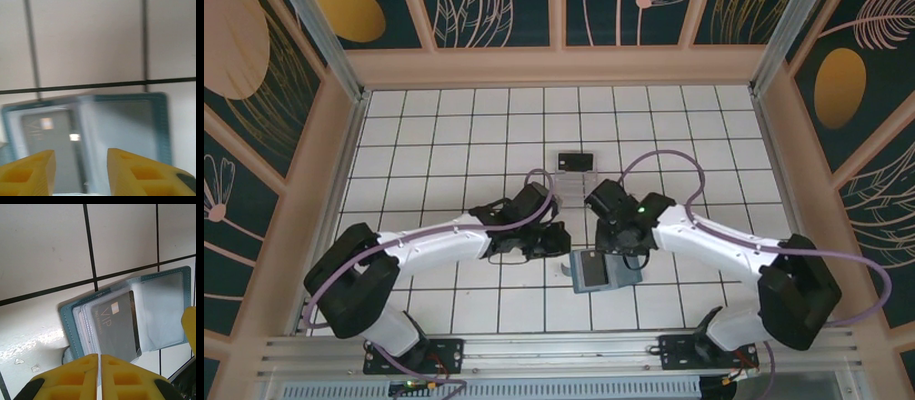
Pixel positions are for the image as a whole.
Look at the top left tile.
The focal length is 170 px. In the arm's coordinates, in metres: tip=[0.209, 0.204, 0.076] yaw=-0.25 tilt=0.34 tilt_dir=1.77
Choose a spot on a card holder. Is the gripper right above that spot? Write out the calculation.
Card holder: pixel (124, 120)
Where the gripper would land: (91, 121)
Error right in the image: about 0.031 m
Error up in the image: about 0.002 m
Image right, in the arm's axes = (cos(yaw), sin(yaw)) = (cos(-0.25), sin(-0.25)) = (0.969, -0.247)
Image up, in the arm's axes = (-sin(yaw), cos(yaw)) = (0.247, 0.969)
Move = error right * image right + error up * image up = 0.031 * (0.969, -0.247) + 0.002 * (0.247, 0.969) = (0.031, -0.006) m
Target = tip + move = (0.209, 0.204) + (0.031, -0.006) = (0.240, 0.198) m
Length of the move = sqrt(0.031^2 + (-0.006)^2) = 0.032 m
Lined up (within 0.02 m)? 0.032 >= 0.02, so no
